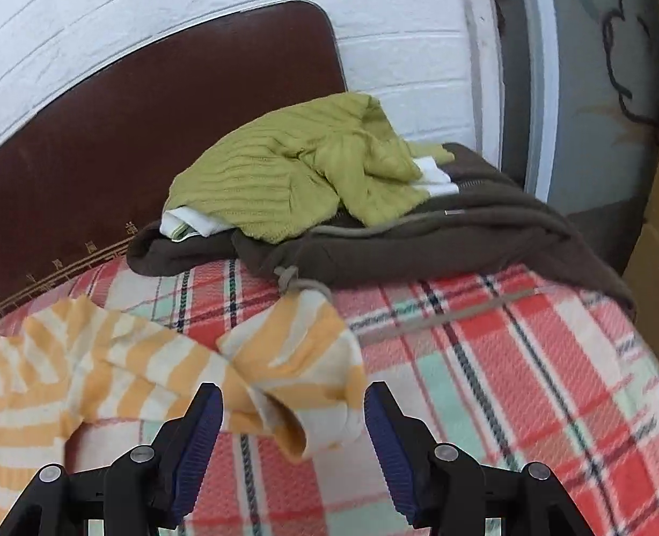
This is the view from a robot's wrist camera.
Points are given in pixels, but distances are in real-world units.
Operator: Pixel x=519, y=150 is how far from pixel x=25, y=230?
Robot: 805 mm
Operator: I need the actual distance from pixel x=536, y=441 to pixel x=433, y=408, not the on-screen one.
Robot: 72 mm
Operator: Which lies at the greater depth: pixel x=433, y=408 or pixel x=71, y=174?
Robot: Pixel x=71, y=174
